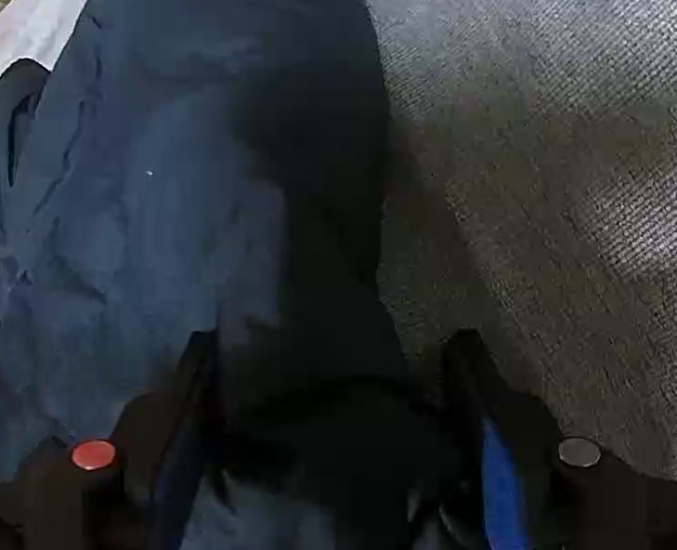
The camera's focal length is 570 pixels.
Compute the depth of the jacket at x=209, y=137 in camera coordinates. 4 in
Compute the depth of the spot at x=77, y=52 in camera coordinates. 8 in
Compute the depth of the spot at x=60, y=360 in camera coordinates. 7 in
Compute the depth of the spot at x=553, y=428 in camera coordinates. 3 in
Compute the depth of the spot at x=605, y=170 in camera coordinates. 4 in
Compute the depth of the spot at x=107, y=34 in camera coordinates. 7 in
